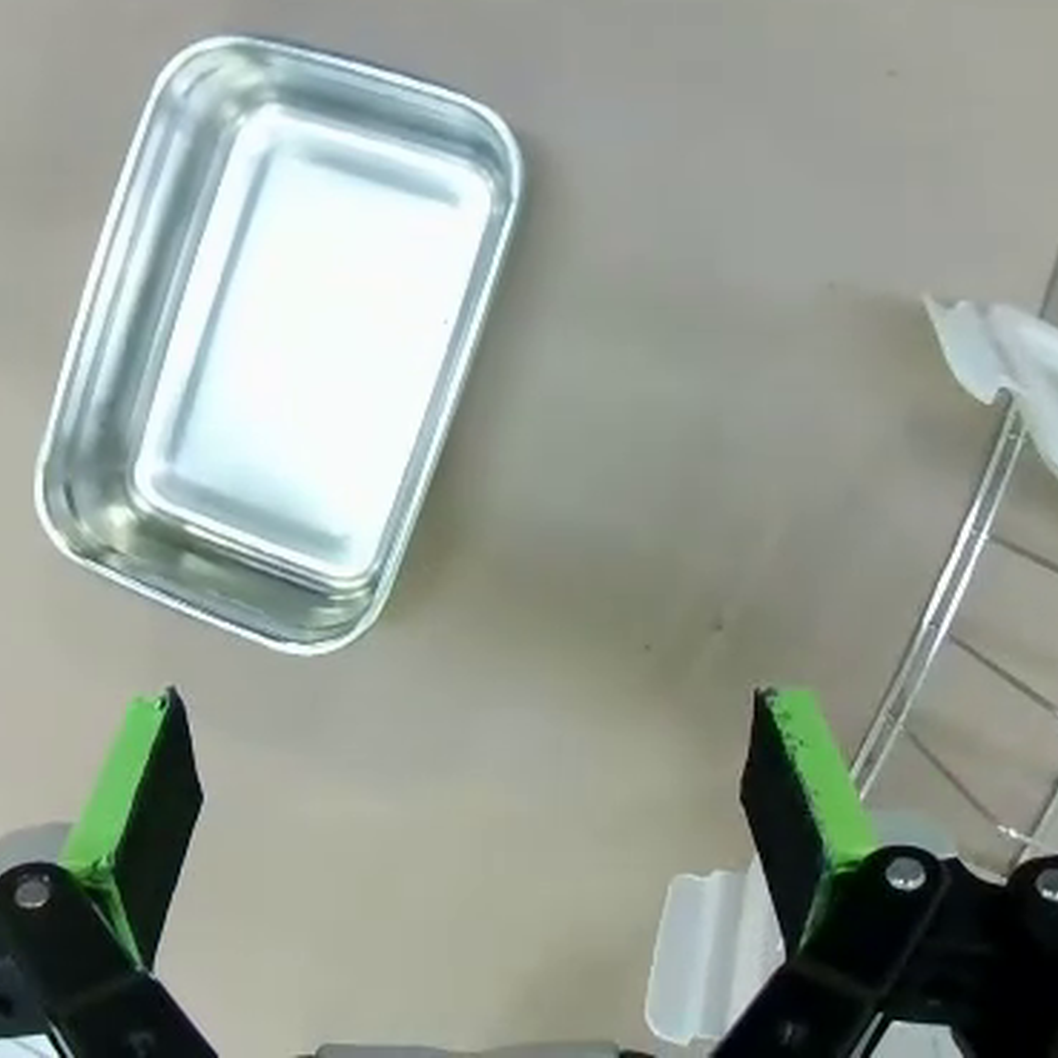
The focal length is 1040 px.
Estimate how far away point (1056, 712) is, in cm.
32.8
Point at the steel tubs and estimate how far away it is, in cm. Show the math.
Position in the image: (302, 328)
Opposite edges: (181, 611), (363, 64)
Apparent size = √((363 - 181)² + (611 - 64)²) = 576 px
Actual size ≈ 18.7 cm
Distance = focal length × actual size / apparent size = 1040 × 18.7 / 576 = 33.8 cm
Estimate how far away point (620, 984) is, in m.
0.364
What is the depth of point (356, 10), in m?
0.366
